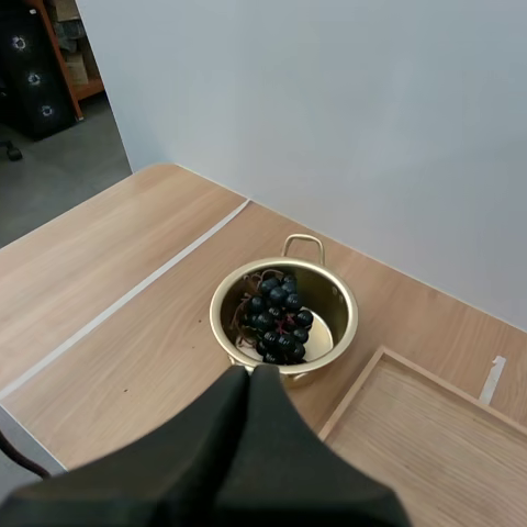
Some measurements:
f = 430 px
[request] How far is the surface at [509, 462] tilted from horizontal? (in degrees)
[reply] 1 degree
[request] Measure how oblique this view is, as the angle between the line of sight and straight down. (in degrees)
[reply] 45 degrees
